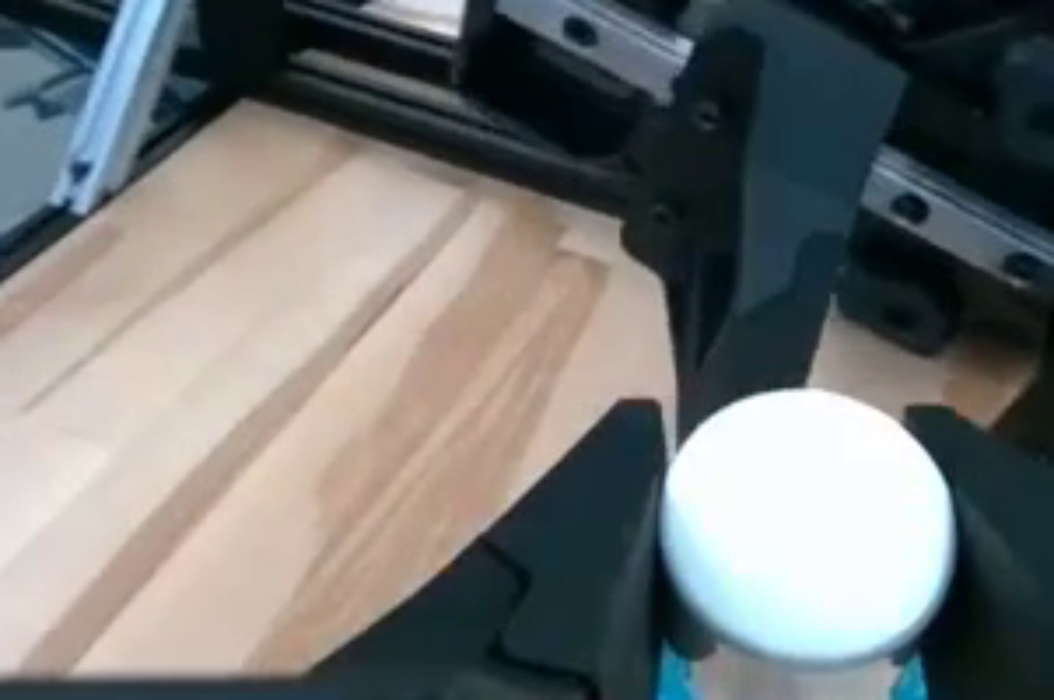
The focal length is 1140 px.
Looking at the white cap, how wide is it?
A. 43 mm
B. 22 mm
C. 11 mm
B. 22 mm
